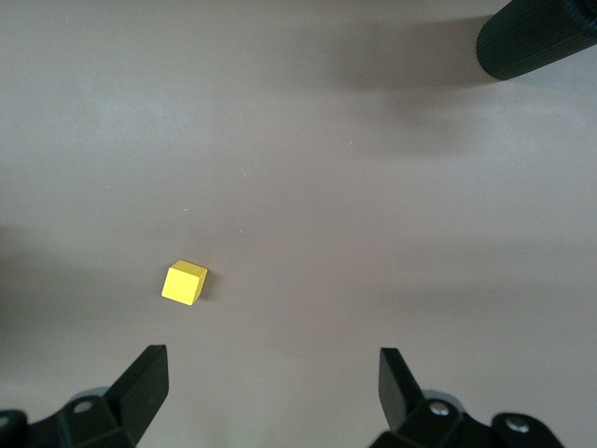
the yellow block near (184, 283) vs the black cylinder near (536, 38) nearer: The black cylinder
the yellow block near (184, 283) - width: 5.8 cm
